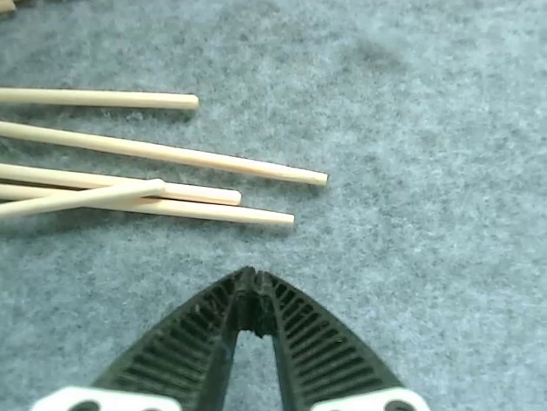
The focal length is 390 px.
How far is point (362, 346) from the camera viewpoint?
0.091 meters

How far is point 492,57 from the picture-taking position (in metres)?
0.165

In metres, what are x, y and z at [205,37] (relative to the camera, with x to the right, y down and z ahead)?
(-0.029, -0.071, 0.168)

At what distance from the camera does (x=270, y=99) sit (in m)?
0.162

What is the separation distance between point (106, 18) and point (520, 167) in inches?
7.16

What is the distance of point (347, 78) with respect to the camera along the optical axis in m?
0.164

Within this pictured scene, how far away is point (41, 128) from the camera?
6.10 inches

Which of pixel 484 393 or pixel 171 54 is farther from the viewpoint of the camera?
pixel 171 54

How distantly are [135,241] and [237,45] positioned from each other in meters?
0.091

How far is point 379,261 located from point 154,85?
114 mm

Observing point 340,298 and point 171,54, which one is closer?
point 340,298

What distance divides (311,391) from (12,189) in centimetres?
13.3

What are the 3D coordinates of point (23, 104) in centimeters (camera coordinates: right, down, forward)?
(-10.1, -4.1, 16.2)

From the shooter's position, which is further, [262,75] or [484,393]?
[262,75]

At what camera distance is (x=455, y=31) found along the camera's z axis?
16.8cm

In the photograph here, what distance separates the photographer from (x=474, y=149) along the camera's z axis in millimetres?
156

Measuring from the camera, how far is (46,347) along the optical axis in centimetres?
14.0

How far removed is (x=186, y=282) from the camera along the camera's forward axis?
0.478 ft

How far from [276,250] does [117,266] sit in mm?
59

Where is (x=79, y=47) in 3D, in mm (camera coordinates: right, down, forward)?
(-81, -66, 168)
